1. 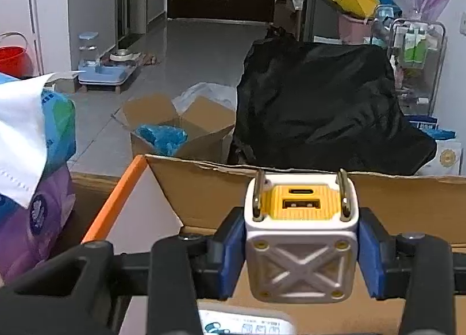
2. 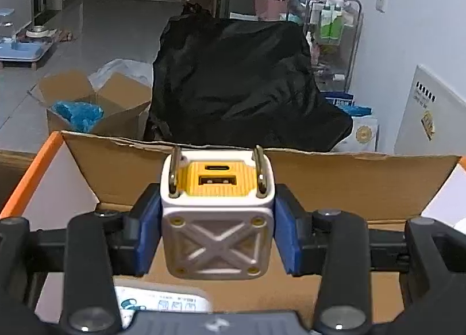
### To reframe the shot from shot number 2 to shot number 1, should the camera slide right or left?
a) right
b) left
b

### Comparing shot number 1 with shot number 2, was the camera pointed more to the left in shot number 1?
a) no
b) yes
b

